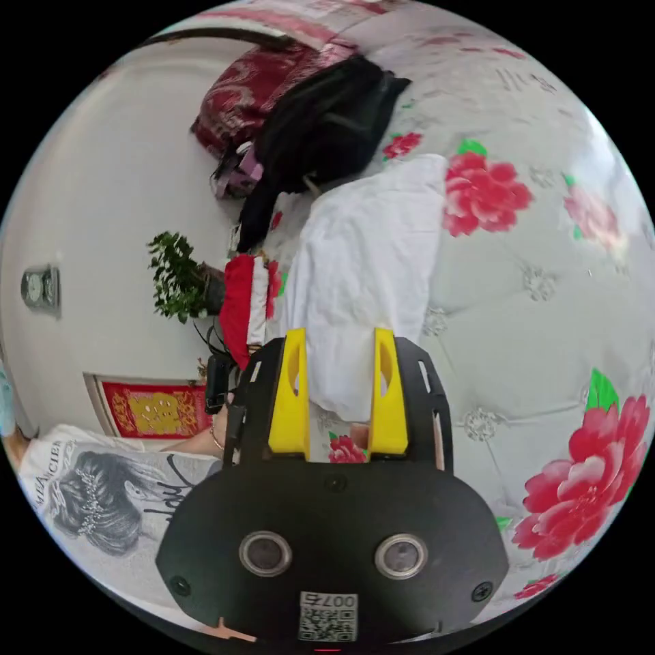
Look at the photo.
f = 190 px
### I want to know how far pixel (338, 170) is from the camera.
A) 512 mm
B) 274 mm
B)

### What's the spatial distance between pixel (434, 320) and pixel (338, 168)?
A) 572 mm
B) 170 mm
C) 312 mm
C)

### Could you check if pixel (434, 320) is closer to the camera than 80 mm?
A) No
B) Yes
A)

